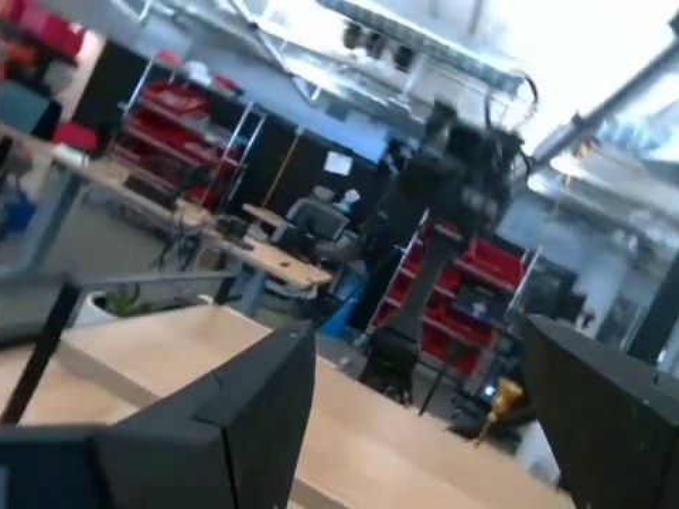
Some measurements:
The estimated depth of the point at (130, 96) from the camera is 466 centimeters.
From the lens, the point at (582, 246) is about 406 centimeters away.
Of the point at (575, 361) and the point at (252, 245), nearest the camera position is the point at (575, 361).
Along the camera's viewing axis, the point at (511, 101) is 381 centimeters out.
